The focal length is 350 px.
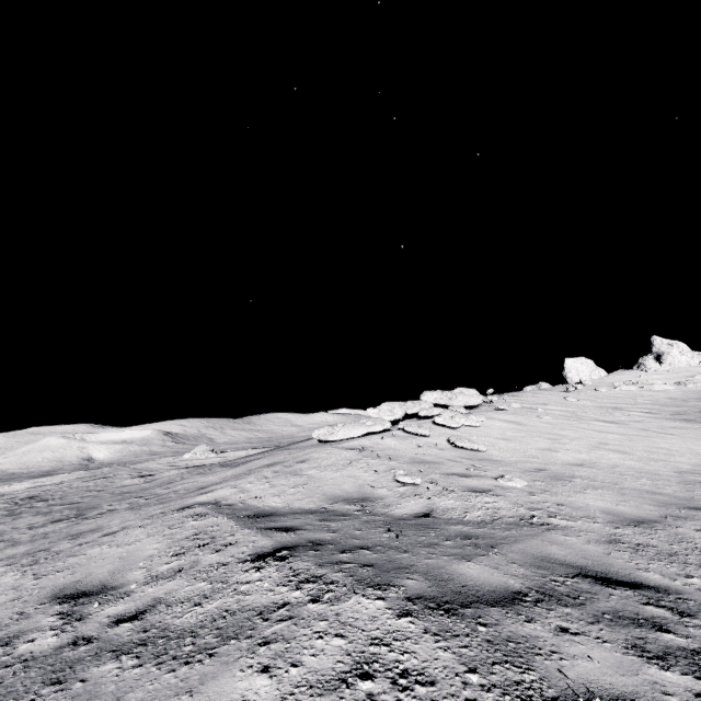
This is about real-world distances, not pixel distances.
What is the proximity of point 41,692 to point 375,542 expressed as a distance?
10.1ft

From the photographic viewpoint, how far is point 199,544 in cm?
485

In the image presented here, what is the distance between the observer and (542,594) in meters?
3.04

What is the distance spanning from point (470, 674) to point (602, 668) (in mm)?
890

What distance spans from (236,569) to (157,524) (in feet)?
11.8

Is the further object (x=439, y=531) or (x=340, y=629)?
(x=439, y=531)

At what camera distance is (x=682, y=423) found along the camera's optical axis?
1453cm

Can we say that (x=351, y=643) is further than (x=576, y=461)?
No

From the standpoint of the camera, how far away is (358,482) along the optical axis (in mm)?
7414

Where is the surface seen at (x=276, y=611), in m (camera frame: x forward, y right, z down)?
(2.87, -0.61, 2.14)

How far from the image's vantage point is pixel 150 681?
7.53 ft

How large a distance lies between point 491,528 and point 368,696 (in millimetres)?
3575

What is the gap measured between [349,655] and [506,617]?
1.26 metres

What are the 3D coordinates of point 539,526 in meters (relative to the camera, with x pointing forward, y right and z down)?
(5.05, 2.72, 2.53)

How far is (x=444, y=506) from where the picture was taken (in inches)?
235

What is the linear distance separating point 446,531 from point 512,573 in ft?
4.82

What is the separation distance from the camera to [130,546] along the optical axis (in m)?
5.55

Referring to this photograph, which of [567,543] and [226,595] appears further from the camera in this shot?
[567,543]

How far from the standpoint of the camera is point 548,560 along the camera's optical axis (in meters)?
3.76

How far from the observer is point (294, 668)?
2.18 m

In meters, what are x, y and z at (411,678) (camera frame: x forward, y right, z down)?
(2.05, 0.36, 1.92)

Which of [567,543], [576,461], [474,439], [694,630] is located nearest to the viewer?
[694,630]

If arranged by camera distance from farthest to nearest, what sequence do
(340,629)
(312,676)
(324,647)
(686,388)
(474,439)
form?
1. (686,388)
2. (474,439)
3. (340,629)
4. (324,647)
5. (312,676)
